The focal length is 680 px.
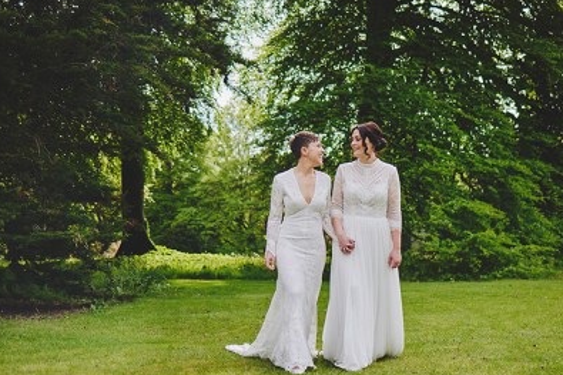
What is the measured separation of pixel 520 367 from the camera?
6394 mm

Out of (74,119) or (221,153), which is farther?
(221,153)

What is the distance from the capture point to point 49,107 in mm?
11673

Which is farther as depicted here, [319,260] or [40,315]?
[40,315]

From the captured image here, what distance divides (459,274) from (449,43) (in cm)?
690

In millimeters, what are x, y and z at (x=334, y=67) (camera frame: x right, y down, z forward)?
(1573, -3552, 20051)

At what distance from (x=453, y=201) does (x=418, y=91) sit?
2.99 meters

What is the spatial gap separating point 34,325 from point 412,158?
11054mm

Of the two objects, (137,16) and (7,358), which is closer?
(7,358)

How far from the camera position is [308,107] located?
58.6ft

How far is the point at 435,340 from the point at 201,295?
278 inches

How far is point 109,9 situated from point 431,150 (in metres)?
9.25

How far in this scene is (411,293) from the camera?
13.5m

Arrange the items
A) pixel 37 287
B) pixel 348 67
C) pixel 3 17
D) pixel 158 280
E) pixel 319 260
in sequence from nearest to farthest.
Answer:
pixel 319 260 → pixel 3 17 → pixel 37 287 → pixel 158 280 → pixel 348 67

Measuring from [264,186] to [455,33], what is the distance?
23.6 ft

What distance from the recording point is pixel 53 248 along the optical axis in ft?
39.1

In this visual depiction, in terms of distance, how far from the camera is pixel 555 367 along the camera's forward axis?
6335 millimetres

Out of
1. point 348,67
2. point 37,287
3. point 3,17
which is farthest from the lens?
point 348,67

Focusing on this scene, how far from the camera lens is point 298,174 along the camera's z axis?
7.18 meters

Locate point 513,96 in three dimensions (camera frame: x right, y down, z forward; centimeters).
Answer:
(692, -272, 1975)

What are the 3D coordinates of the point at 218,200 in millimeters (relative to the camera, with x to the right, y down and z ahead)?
(-3428, 710, 37671)

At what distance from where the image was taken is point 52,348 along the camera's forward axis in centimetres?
793

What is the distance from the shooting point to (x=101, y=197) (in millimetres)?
12519
